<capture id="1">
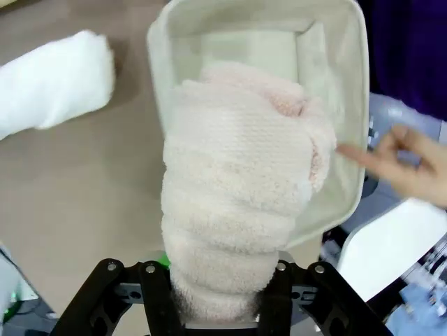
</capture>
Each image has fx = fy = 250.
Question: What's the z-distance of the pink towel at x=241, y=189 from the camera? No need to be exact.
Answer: 3 in

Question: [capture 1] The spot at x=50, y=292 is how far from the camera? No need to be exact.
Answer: 14 in

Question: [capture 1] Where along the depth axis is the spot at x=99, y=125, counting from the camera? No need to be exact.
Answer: 11 in

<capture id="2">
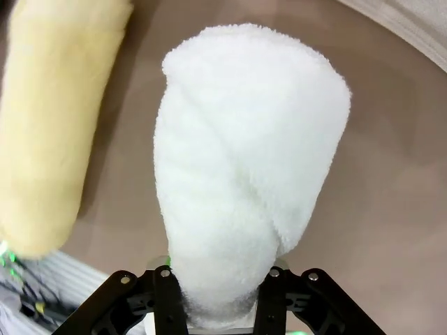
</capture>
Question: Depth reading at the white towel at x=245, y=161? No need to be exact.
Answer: 3 in

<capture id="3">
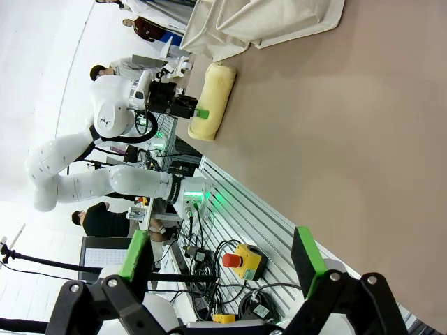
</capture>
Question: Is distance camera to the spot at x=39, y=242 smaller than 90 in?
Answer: no

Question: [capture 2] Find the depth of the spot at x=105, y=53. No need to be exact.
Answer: 5 in

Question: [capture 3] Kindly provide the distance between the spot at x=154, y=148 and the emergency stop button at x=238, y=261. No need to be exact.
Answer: 65 in

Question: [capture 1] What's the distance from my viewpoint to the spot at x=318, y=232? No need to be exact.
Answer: 12 in

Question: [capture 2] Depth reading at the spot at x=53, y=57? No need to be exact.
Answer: 4 in

